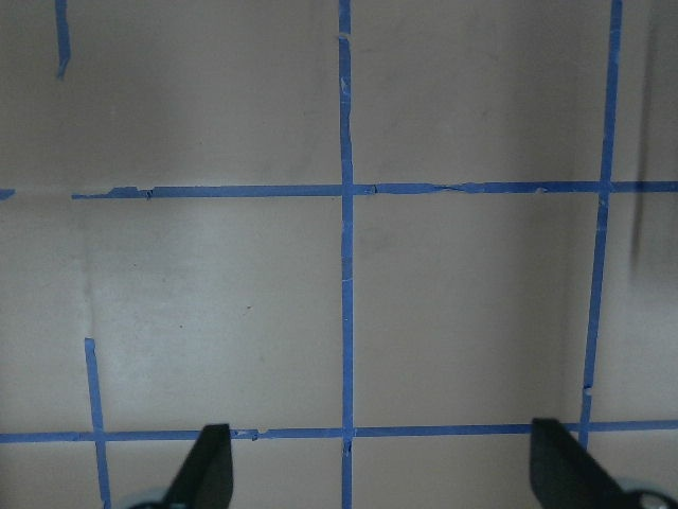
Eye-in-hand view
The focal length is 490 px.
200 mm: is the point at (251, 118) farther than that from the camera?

Yes

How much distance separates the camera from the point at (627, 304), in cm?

Approximately 47.4 cm

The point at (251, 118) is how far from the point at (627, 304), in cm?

Approximately 39.5 cm

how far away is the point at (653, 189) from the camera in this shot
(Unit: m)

Approximately 0.455 m

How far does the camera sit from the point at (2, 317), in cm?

Approximately 46.5 cm

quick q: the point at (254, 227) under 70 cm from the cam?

Yes

